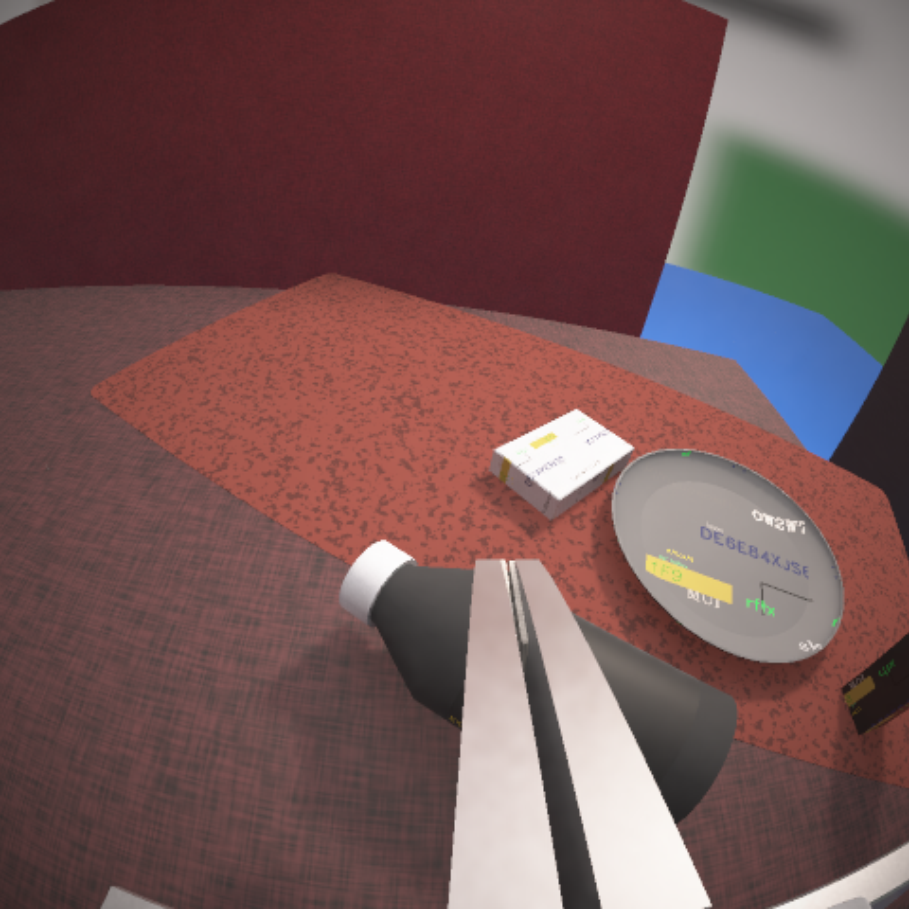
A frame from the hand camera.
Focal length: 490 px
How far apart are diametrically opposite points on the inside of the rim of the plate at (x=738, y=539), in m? 0.154
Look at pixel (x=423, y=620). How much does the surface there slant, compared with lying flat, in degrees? 42
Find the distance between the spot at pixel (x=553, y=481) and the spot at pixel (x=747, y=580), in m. 0.122
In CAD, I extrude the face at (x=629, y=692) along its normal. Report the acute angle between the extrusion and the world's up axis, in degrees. 5
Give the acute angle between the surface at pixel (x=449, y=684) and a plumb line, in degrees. 30
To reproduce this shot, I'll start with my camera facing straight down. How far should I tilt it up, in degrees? 51
